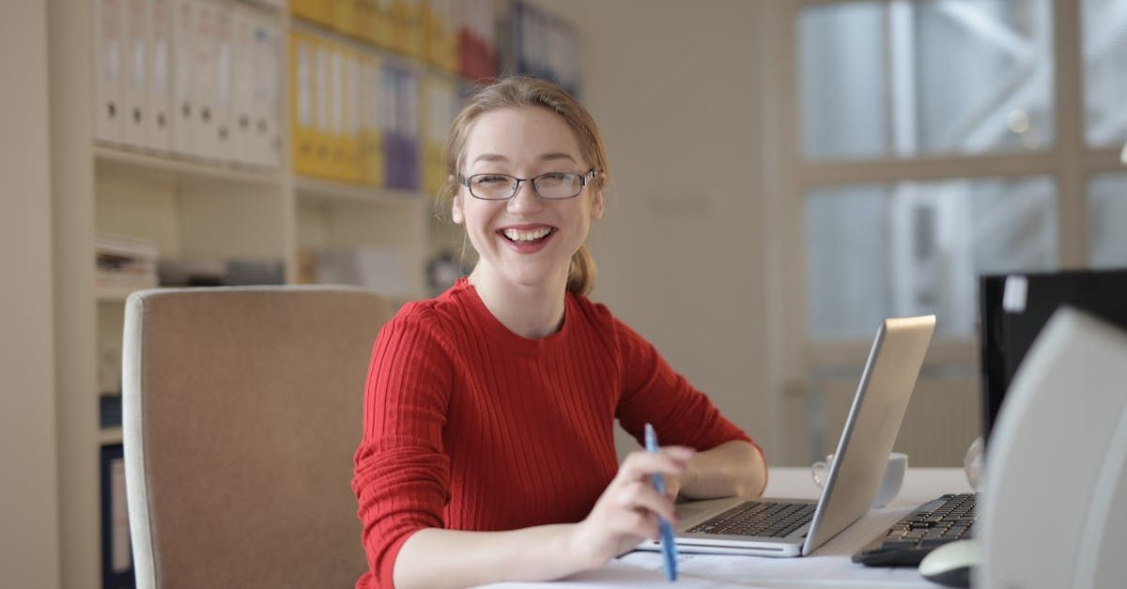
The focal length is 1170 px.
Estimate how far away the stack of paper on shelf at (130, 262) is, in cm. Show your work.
Opposite edges: (95, 263), (157, 262)
True span: about 13.2 cm
Span in pixels = sqrt((157 - 95)^2 + (263 - 262)^2) = 62 px
Distance = focal length * true span / span in pixels = 1170 * 13.2 / 62 = 249.1 cm
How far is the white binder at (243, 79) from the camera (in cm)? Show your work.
Opposite edges: (243, 13), (243, 164)
True span: about 35.9 cm
Span in pixels = 164 - 13 = 151 px
Distance = focal length * true span / span in pixels = 1170 * 35.9 / 151 = 278.2 cm
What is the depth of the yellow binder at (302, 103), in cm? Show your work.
Opposite edges: (299, 31), (305, 175)
True span: about 37.0 cm
Span in pixels = sqrt((305 - 299)^2 + (175 - 31)^2) = 144 px
Distance = focal length * true span / span in pixels = 1170 * 37.0 / 144 = 300.6 cm
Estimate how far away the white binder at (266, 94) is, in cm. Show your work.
Opposite edges: (266, 24), (266, 166)
True span: about 34.7 cm
Span in pixels = 166 - 24 = 142 px
Distance = focal length * true span / span in pixels = 1170 * 34.7 / 142 = 285.9 cm
